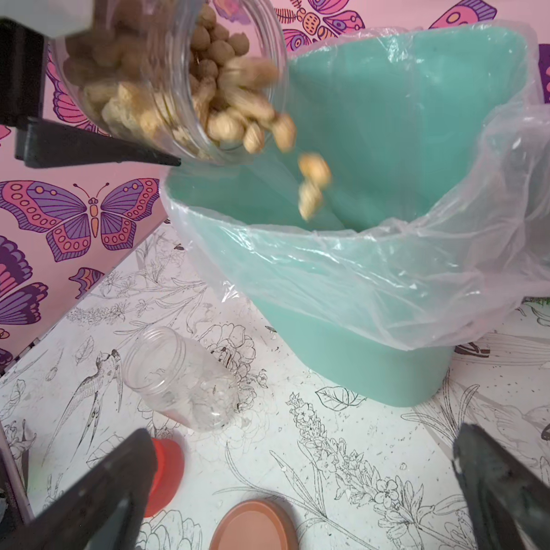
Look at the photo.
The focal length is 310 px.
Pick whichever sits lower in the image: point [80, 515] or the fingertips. Point [80, 515].
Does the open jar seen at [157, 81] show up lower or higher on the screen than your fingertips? Higher.
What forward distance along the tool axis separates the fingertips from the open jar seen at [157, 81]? 107 mm.
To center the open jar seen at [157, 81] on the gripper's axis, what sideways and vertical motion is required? 72 mm left / 97 mm up.
